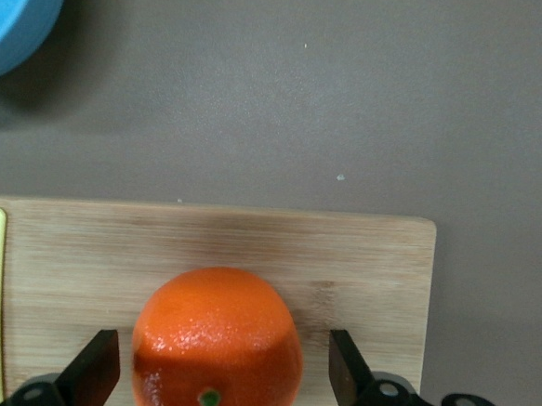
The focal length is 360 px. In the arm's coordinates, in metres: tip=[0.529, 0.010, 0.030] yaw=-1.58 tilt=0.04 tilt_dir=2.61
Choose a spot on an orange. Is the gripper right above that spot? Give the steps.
Orange: pixel (218, 353)
Spot straight below the gripper: (224, 338)
Offset right in the image ≈ 0.000 m
Offset up in the image ≈ 0.007 m, after correcting for the viewing angle (in raw pixels, the point is below the landing spot)
Image right, in the arm's axes = (cos(yaw), sin(yaw)) = (cos(-1.58), sin(-1.58)) = (-0.009, -1.000)
Image up, in the arm's axes = (-sin(yaw), cos(yaw)) = (1.000, -0.009)
Move = offset right × image right + offset up × image up = 0.000 × (-0.009, -1.000) + 0.007 × (1.000, -0.009) = (0.007, 0.000) m
Goal = tip + move = (0.529, 0.010) + (0.007, 0.000) = (0.536, 0.010) m
Distance to move = √(0.007² + 0.000²) = 0.007 m
Lined up (within 0.02 m)? 0.007 < 0.02, so yes
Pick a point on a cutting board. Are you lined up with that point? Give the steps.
Cutting board: pixel (86, 263)
Spot straight below the gripper: (224, 338)
Offset right in the image ≈ -0.073 m
Offset up in the image ≈ 0.028 m
Image right, in the arm's axes = (cos(yaw), sin(yaw)) = (cos(-1.58), sin(-1.58)) = (-0.009, -1.000)
Image up, in the arm's axes = (-sin(yaw), cos(yaw)) = (1.000, -0.009)
Move = offset right × image right + offset up × image up = -0.073 × (-0.009, -1.000) + 0.028 × (1.000, -0.009) = (0.029, 0.073) m
Goal = tip + move = (0.529, 0.010) + (0.029, 0.073) = (0.558, 0.083) m
Distance to move = √(0.029² + 0.073²) = 0.079 m
Lined up (within 0.02 m)? 0.079 ≥ 0.02, so no
